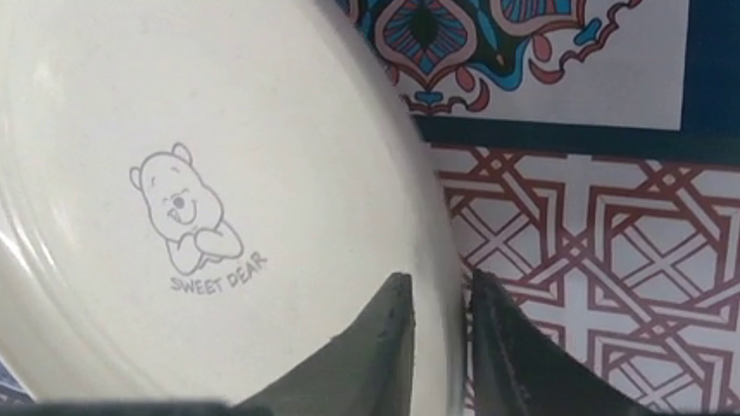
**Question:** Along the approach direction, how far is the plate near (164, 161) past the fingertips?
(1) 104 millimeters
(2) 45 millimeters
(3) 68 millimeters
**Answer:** 2

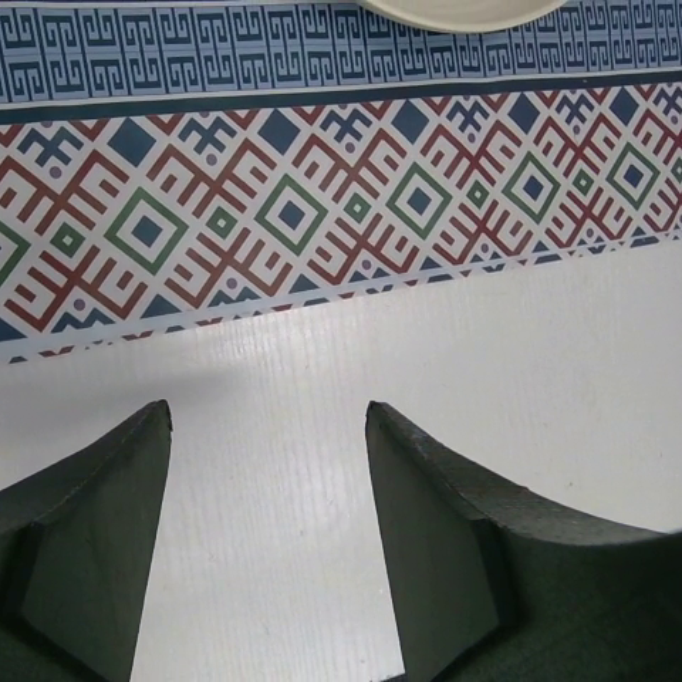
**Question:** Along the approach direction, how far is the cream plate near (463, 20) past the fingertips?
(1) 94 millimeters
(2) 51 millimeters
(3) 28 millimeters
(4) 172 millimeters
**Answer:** 4

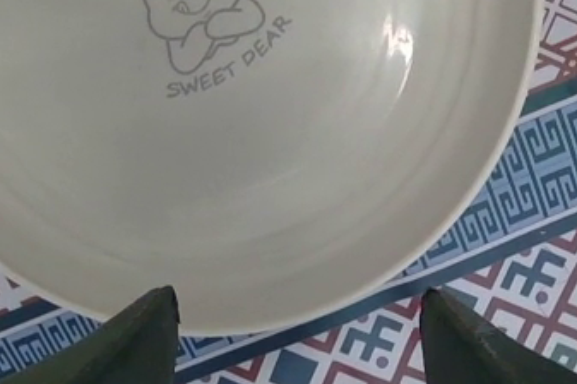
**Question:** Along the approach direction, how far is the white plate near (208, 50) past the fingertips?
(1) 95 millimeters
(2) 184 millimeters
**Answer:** 1

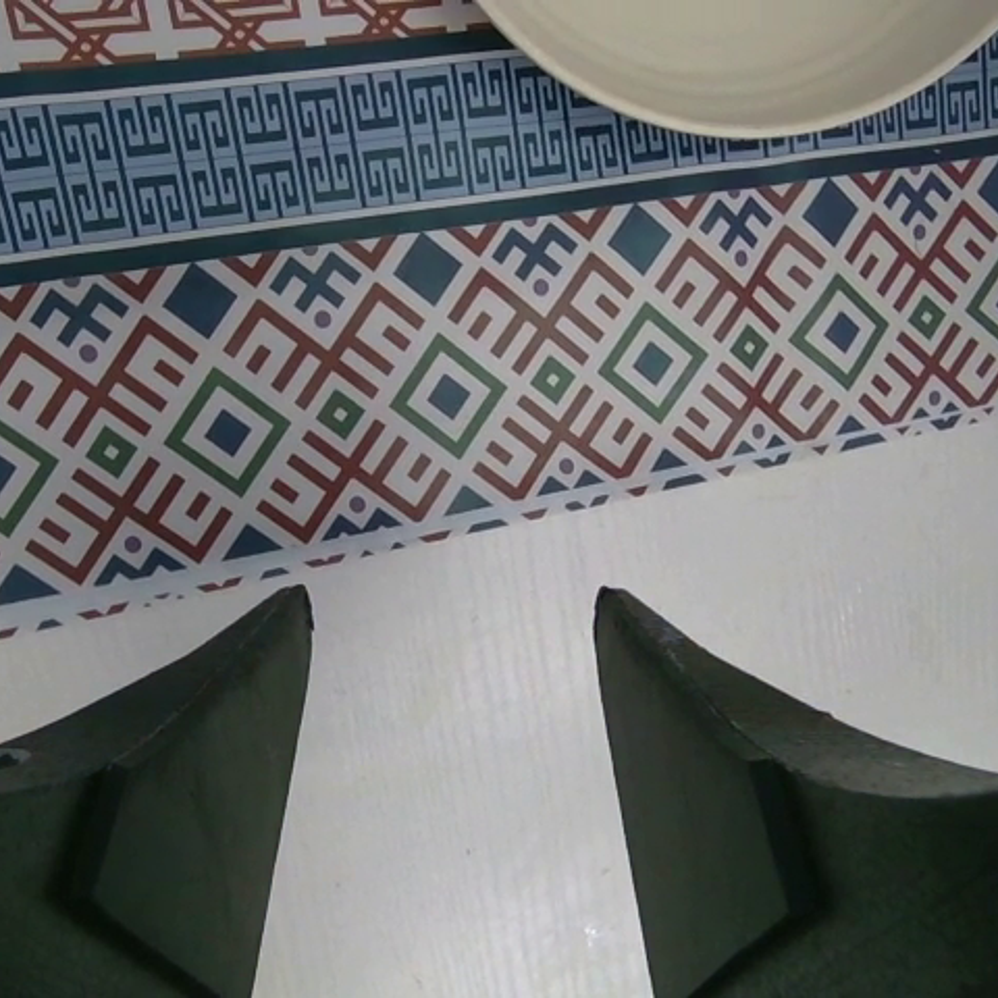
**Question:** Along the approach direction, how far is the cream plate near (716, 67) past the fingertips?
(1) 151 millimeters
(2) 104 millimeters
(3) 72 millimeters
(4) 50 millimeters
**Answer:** 1

